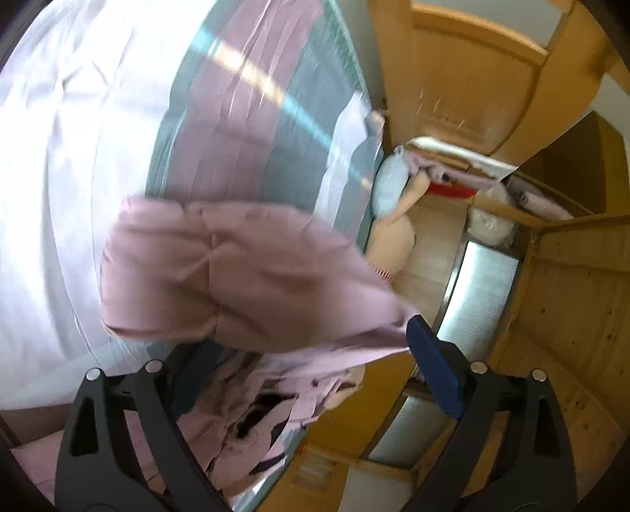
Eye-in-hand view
> If I'm looking through this camera, how far away is the point at (195,185), in millimetres? Roughly is fine. Leave out the unit.
160
> The point at (408,416) is less than 2000 mm from camera, true? Answer yes or no.
Yes.
> Along the viewing direction, how far away is the point at (155,161), in millimetres? Roughly is fine. Leave out the unit.
120
> how far between the point at (155,161) and the point at (111,248)
In millimetres, please. Roughly is fine. Leave out the unit.
60
